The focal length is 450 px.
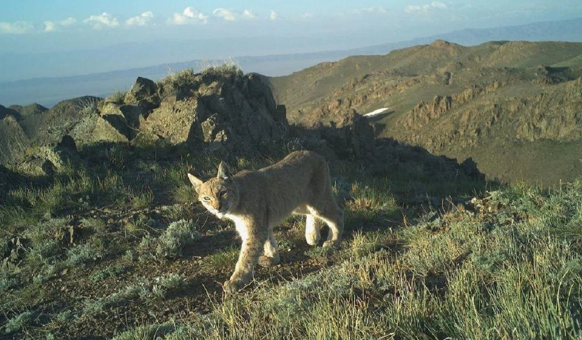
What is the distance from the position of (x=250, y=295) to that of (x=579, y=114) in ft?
101

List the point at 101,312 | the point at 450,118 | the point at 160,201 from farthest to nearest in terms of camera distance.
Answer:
the point at 450,118 → the point at 160,201 → the point at 101,312

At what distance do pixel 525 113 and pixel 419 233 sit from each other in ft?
97.0

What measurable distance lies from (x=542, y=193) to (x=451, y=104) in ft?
110

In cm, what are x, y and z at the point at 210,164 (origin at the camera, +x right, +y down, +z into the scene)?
(-185, -12, 1042)

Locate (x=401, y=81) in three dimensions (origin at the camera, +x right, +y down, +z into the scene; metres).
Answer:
(13.96, -11.09, 57.28)

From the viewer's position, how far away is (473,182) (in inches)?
480

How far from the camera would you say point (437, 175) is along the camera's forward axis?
13.4 meters

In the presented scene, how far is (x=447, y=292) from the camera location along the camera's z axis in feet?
14.3

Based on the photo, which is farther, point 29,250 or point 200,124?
point 200,124

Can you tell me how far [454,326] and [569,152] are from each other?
26.0 meters

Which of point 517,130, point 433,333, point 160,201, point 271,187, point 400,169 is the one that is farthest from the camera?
point 517,130

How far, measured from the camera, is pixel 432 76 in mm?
53438

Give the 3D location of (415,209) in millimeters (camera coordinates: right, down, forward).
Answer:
(2396, 761, 8758)

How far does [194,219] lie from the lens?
822 centimetres

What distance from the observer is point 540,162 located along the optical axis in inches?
990

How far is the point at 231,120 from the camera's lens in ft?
39.6

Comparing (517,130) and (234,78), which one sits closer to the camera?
(234,78)

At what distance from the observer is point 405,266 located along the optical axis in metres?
5.20

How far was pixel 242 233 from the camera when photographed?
6.27m

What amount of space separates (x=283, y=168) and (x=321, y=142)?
20.7 ft

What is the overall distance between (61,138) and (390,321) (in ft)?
34.9

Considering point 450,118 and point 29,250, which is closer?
point 29,250
